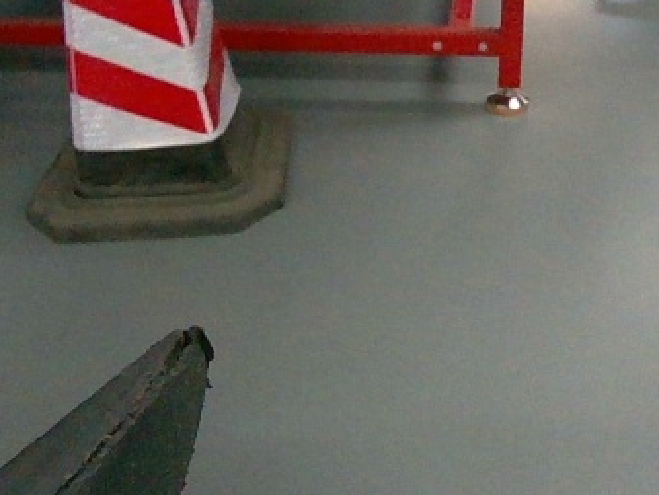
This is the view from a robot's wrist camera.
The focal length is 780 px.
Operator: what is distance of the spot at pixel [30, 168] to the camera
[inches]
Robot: Looks like 52.6 inches.
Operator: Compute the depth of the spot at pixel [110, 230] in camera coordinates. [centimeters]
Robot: I'd estimate 114.2 centimeters.
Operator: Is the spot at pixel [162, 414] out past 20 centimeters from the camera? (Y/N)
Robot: N
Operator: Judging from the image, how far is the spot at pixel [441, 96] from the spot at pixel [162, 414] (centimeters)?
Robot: I'd say 140.1 centimeters.
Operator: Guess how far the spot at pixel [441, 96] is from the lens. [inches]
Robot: 56.8 inches.
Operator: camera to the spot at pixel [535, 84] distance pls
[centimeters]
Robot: It's 145.6 centimeters away.
